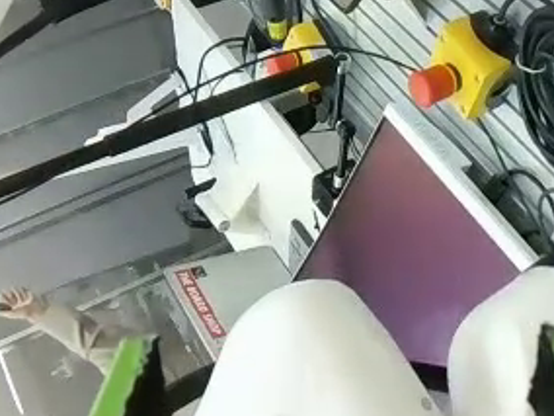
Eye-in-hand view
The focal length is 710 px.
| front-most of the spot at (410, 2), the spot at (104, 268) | The spot at (410, 2) |
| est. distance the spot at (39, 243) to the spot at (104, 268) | 0.36m |
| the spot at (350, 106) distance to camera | 1.02m |
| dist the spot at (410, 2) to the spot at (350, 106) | 0.29m |
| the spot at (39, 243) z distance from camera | 3.34m |
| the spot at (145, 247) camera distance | 3.40m |
